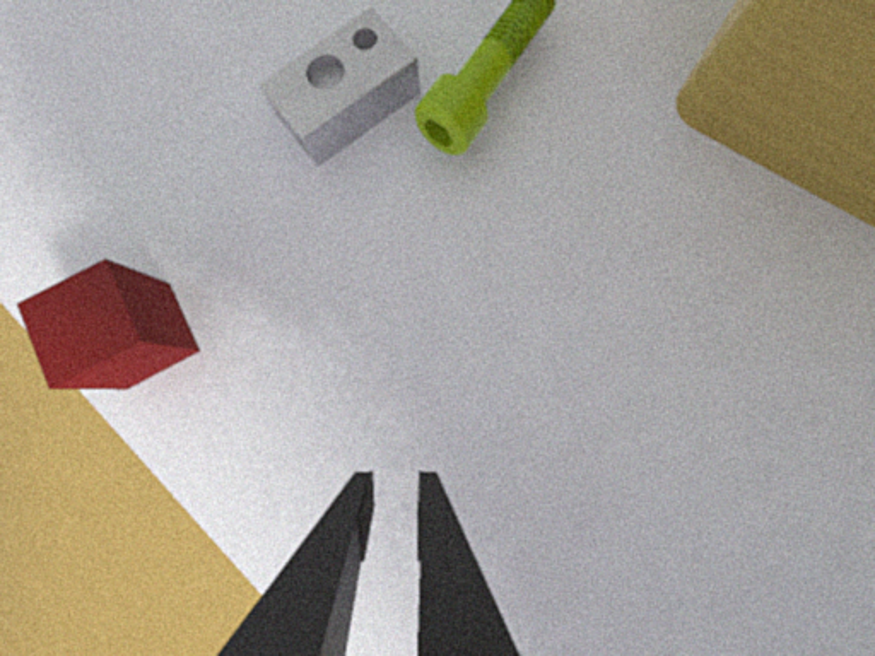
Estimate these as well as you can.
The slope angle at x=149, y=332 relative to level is 90°.
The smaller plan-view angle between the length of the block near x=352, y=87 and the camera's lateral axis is 38°.
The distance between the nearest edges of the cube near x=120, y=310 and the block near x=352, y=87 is 9.4 cm.
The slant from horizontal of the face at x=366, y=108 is 90°.
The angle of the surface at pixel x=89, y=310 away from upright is 90°.
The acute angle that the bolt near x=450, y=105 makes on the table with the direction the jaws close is 56°.
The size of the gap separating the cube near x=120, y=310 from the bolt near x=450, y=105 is 14.5 cm.
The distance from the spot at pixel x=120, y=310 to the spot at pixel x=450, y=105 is 16.2 cm.
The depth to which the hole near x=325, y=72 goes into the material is 0.7 cm.
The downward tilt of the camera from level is 81°.
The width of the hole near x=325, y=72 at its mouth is 1.9 cm.
